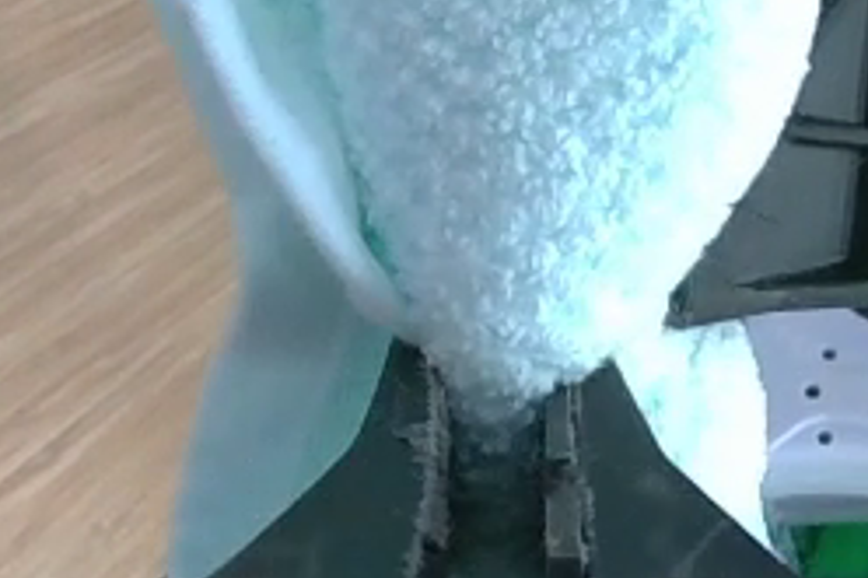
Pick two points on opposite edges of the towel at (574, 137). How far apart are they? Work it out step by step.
Physical span ≈ 5.8 cm
Opposite edges: (221, 162), (783, 123)
Span in the image = √((783 − 221)² + (162 − 123)²) = 563 px
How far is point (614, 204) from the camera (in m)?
0.12
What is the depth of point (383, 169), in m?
0.13
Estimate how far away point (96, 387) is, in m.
0.48
